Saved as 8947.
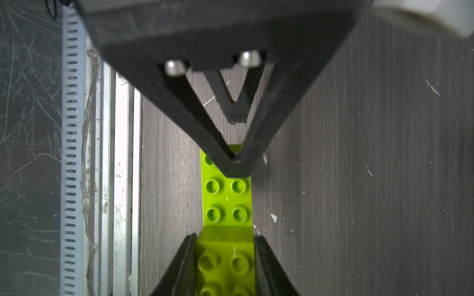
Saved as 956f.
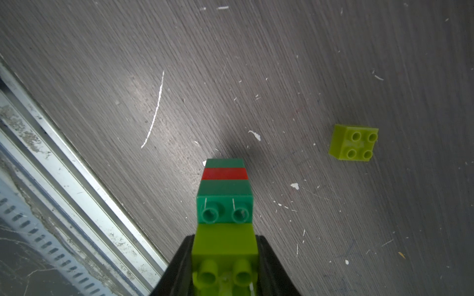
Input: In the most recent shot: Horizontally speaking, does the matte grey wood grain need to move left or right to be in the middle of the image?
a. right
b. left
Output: a
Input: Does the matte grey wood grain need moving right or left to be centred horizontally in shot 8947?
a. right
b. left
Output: b
